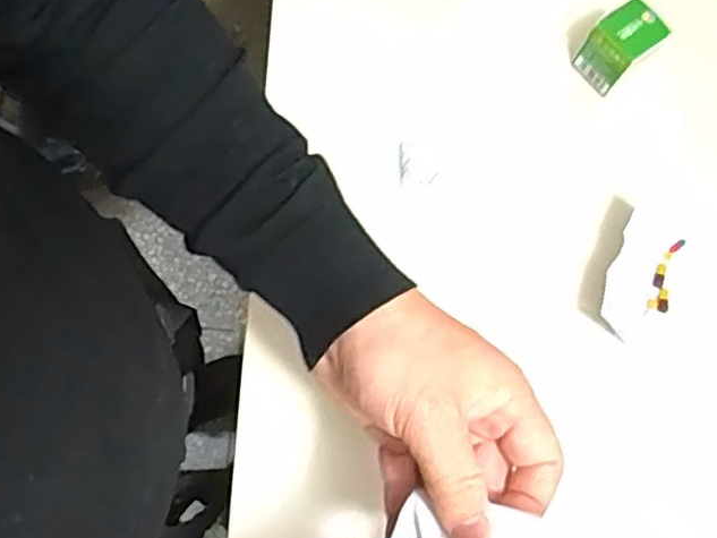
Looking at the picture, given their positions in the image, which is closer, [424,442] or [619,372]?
[424,442]

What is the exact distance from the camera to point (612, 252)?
1.656 feet

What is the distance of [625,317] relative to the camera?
0.527m

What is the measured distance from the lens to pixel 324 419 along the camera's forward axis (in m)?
0.485

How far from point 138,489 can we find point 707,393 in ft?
1.303

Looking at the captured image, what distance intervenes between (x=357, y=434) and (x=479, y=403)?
199 millimetres

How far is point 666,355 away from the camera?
1.701ft

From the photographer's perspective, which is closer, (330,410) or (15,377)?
(15,377)

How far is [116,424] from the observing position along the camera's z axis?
0.279 metres

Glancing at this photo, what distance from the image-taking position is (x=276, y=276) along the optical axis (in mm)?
318

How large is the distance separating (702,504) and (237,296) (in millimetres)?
940

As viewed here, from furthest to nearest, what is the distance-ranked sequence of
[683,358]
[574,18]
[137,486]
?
[574,18] > [683,358] > [137,486]

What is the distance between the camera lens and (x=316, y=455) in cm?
48.0

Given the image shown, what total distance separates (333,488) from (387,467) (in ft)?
0.496

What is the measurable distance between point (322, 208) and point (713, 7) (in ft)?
1.504

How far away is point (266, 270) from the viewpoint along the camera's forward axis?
31.8cm

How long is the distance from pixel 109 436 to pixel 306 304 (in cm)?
10.4

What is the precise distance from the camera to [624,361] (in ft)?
1.723

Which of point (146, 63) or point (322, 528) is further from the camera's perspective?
point (322, 528)

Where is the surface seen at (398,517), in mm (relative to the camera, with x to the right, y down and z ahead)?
(17, 111, 313)

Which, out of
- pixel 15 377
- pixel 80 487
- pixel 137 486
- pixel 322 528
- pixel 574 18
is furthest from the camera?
pixel 574 18

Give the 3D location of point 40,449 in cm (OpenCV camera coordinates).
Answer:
(-11.5, 6.5, 24.3)

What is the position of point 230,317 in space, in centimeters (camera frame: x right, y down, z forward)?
(-24.5, 9.3, 130.9)
